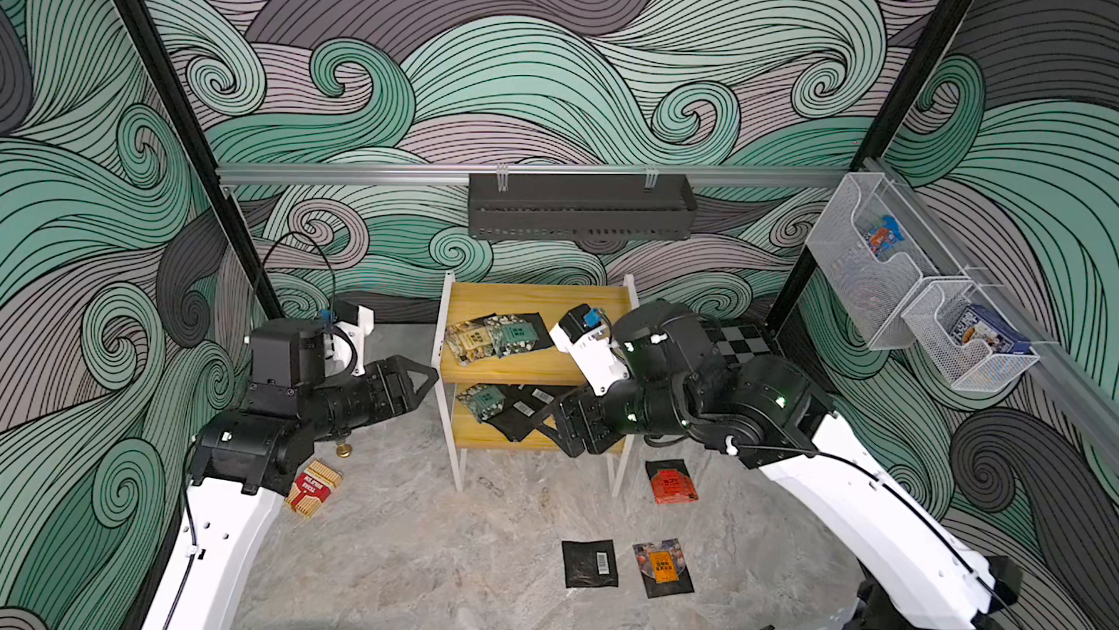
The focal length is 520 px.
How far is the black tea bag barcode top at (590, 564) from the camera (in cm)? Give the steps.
Real size ~ 9.0 cm
Edges: (564, 565), (617, 562)
Size in the image = sqrt((617 - 564)**2 + (565 - 562)**2) = 53 px
Distance from the camera = focal length * real size / size in the image = 520 * 9.0 / 53 = 88.3 cm
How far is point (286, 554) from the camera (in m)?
0.89
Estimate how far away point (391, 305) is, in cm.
123.8
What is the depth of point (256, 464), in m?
0.43
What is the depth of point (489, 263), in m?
1.16
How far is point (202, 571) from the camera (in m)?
0.40
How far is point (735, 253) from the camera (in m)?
1.14
